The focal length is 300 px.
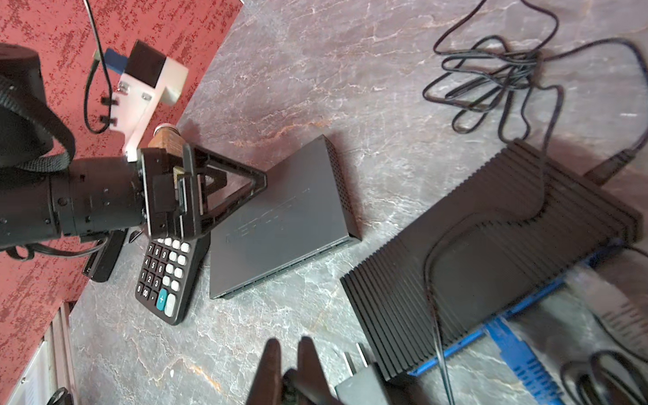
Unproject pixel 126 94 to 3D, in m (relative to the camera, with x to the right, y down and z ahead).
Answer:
(-0.161, -0.082, 0.219)

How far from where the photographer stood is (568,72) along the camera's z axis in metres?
0.22

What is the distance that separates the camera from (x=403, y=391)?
0.651ft

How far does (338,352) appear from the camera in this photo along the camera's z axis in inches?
9.23

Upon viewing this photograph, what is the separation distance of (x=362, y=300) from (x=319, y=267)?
6.6cm

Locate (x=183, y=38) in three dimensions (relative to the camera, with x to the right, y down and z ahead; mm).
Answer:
(-293, -320, 573)

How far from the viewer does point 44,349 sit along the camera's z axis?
51.6 cm

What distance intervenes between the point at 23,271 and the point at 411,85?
699 millimetres

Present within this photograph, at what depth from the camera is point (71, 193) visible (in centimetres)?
19.0

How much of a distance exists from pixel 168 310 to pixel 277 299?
15.3 cm

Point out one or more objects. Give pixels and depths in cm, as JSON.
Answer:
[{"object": "calculator", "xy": [166, 278], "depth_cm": 34.9}]

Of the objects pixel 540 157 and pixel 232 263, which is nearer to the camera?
pixel 540 157

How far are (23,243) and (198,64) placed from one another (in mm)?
531

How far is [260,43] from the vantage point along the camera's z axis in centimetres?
47.7

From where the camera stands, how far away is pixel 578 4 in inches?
9.13

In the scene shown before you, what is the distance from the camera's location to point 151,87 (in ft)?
0.73

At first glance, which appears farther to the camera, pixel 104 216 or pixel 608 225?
pixel 104 216

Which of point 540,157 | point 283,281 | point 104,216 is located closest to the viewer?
point 540,157
